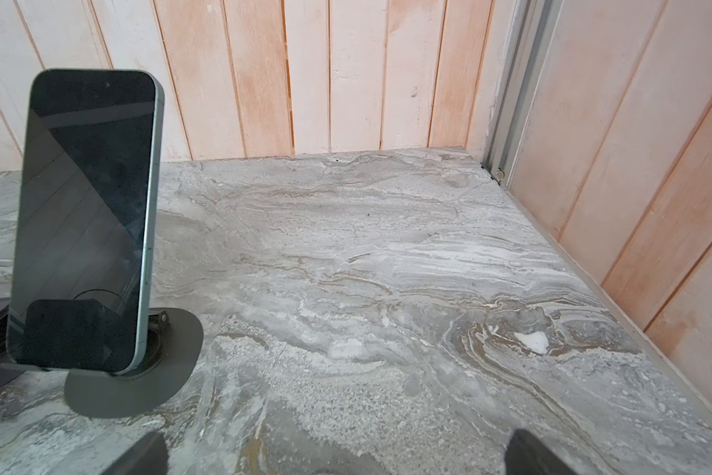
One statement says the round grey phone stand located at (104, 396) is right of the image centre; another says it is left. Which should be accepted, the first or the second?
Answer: The second.
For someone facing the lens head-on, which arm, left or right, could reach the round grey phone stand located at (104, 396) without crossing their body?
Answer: Right.
